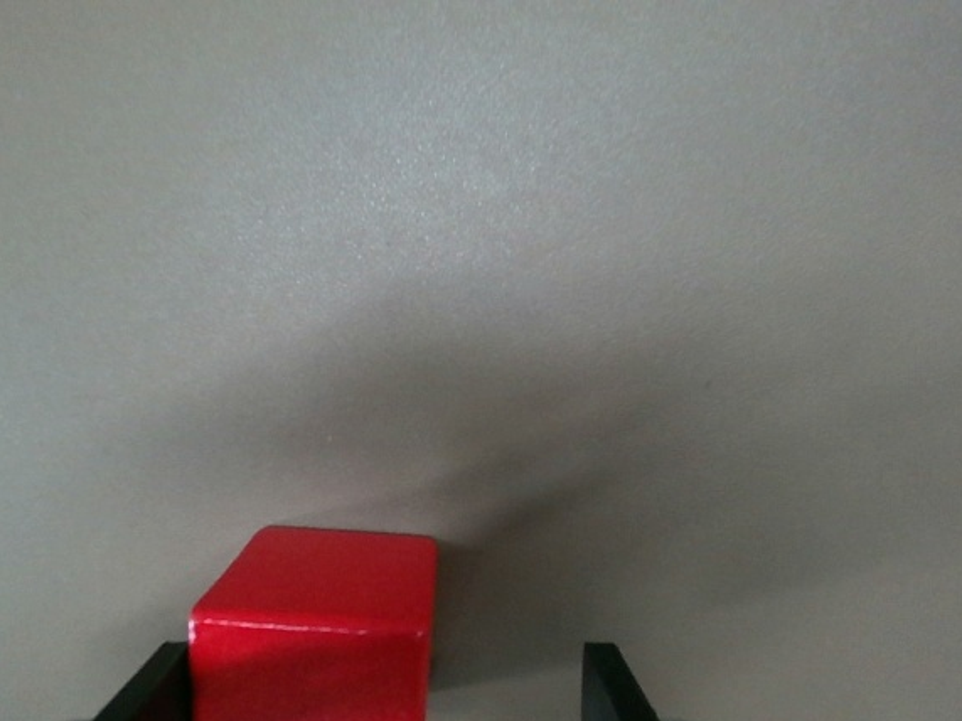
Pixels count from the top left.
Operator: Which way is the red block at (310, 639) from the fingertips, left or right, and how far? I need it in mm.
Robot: 14 millimeters left or so.
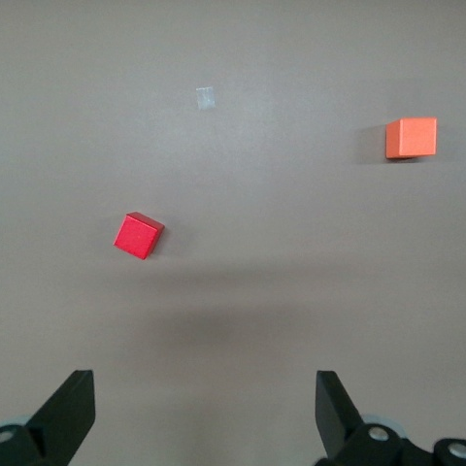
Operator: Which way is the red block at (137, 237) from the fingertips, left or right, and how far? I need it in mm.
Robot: 119 millimeters left or so.
